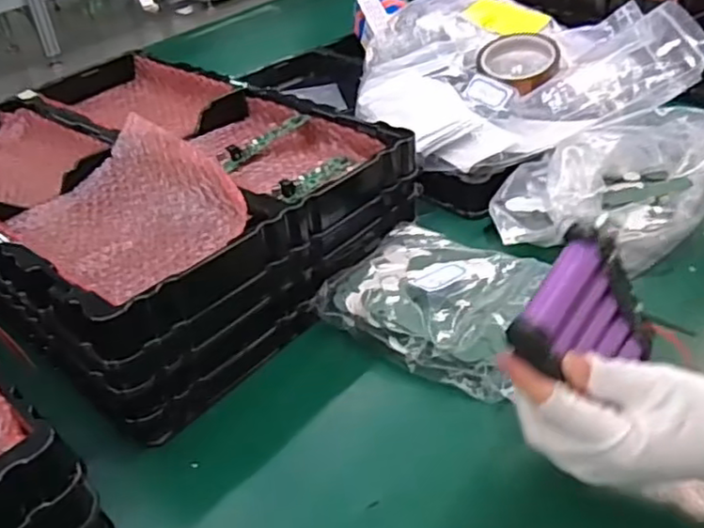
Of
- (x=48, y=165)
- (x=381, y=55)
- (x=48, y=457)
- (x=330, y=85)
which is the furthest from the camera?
(x=330, y=85)

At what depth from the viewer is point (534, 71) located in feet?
2.67

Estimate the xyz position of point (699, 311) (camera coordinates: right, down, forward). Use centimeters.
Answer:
(31.9, 4.5, 64.2)

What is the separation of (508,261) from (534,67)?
345mm

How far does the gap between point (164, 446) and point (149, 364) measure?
79mm

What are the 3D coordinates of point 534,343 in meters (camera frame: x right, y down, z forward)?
(0.099, 0.044, 0.375)

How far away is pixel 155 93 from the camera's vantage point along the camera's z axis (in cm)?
84.2

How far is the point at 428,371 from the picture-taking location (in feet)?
1.74

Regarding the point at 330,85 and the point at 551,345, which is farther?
the point at 330,85

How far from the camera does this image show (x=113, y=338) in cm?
44.1

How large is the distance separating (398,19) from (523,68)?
0.718 ft

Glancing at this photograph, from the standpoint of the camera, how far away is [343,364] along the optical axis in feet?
1.83

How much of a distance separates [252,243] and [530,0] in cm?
70.0

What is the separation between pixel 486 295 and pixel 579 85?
34.7cm

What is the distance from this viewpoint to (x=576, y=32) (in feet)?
2.83

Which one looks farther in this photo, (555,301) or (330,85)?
(330,85)

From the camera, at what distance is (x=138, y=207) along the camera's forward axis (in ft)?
1.92

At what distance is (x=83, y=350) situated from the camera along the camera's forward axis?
1.529 ft

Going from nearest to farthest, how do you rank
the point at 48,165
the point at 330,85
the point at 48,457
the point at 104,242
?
the point at 48,457
the point at 104,242
the point at 48,165
the point at 330,85

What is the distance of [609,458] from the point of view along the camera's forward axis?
0.37 m

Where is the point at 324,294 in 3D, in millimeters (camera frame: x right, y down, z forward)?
(-26, 28, 586)

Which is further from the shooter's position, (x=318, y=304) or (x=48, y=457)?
(x=318, y=304)

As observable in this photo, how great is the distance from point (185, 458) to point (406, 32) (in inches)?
26.68
